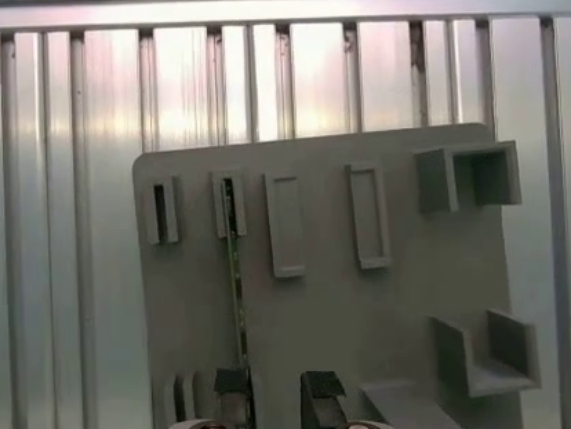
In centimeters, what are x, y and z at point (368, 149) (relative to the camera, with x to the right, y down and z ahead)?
(4.7, -3.7, 31.4)

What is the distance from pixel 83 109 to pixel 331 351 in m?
0.197

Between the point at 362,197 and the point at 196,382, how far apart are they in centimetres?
13.7

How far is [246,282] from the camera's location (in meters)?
0.308

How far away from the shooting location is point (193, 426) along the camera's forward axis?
4.68 inches

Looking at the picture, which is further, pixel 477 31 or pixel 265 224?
pixel 477 31

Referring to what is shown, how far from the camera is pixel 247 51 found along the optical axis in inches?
12.30

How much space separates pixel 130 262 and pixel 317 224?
108 mm

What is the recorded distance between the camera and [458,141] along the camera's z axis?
1.054 feet

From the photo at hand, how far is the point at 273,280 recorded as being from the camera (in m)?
0.309

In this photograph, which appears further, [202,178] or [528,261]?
[528,261]

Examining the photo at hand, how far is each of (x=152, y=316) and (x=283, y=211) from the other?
3.68 inches

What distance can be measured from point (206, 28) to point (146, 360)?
0.194 m

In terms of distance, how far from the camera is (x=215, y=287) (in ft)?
1.004

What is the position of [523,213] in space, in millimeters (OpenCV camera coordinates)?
(139, -1, 333)

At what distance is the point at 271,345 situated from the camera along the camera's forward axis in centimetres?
31.1

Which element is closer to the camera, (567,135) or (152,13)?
(152,13)

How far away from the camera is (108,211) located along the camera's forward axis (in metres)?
0.304

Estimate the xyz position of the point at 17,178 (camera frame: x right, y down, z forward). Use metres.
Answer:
(-0.153, -0.020, 0.299)

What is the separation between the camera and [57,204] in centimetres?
30.1

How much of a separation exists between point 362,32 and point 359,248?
0.126 meters
